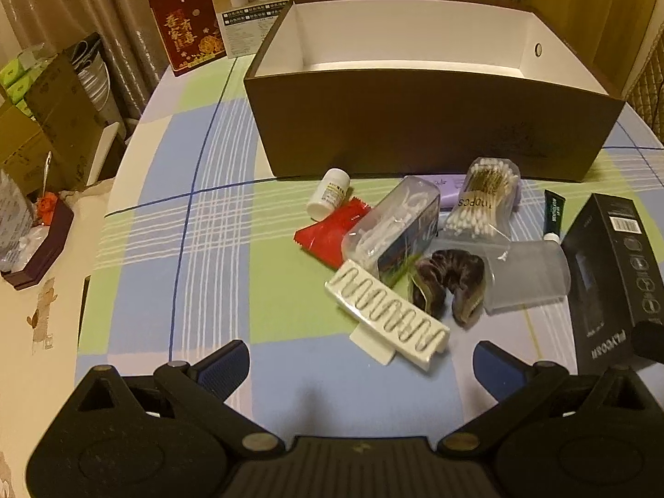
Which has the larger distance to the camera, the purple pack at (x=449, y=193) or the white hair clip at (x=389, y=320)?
The purple pack is further.
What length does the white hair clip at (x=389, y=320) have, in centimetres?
8.5 centimetres or so.
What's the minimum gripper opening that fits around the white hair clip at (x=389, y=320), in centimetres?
About 3.0 centimetres.
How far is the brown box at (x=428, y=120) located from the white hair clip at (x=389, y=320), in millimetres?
It comes to 171 millimetres.
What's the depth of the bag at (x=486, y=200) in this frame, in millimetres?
258 millimetres.
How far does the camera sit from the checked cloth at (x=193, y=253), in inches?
About 11.6 inches.
